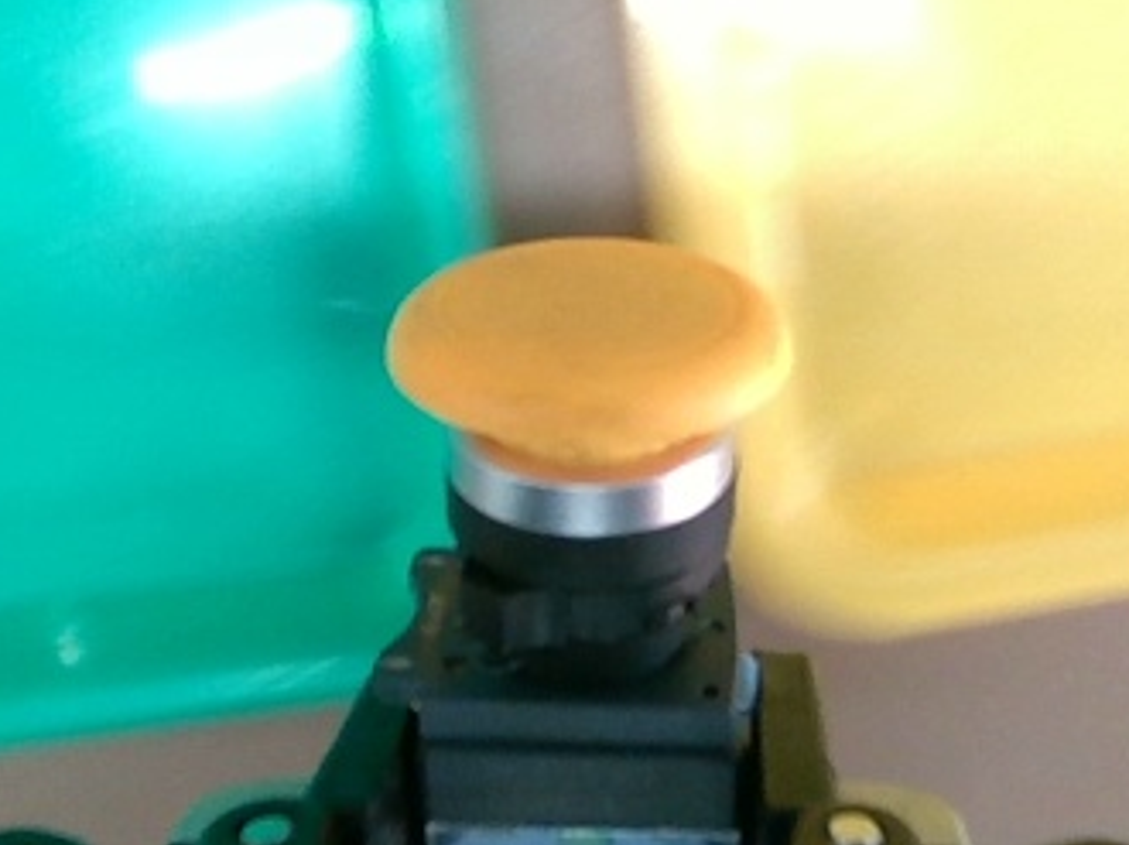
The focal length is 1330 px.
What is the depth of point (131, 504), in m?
0.266
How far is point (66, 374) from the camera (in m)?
0.263
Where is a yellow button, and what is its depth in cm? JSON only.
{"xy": [586, 357], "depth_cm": 13.4}
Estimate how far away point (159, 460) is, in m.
0.266
